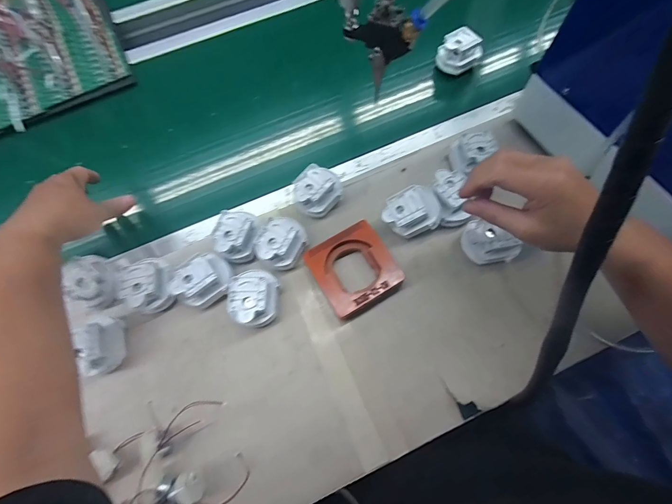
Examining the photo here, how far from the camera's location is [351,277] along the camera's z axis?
17.12 inches

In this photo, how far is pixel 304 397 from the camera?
0.386 m

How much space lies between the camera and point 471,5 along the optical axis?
940mm

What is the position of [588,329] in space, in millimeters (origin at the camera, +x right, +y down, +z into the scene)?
(300, 93, 382)

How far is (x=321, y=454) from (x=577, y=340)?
34.5cm

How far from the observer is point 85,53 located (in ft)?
2.023

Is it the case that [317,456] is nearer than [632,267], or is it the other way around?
[632,267]

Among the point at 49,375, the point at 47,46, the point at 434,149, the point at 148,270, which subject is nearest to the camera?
the point at 49,375

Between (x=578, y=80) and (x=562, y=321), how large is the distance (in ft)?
0.999

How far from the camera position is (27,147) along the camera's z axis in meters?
0.629

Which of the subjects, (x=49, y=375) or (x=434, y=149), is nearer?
(x=49, y=375)

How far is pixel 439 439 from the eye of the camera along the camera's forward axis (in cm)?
36.1

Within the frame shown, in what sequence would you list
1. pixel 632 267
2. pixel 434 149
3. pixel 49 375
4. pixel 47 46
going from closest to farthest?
pixel 49 375 < pixel 632 267 < pixel 434 149 < pixel 47 46

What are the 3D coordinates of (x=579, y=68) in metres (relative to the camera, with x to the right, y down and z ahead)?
(0.278, -0.210, 0.367)

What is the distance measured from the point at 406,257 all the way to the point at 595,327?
233mm

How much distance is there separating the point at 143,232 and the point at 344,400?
0.444 m

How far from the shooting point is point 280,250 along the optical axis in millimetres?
406

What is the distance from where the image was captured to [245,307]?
0.381m

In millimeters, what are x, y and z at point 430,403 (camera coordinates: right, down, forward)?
(111, 178, 376)

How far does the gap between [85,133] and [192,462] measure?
26.80 inches

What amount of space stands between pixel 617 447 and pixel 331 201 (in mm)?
806

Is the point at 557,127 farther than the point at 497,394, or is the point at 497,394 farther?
the point at 557,127

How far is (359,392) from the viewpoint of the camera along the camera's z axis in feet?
1.266
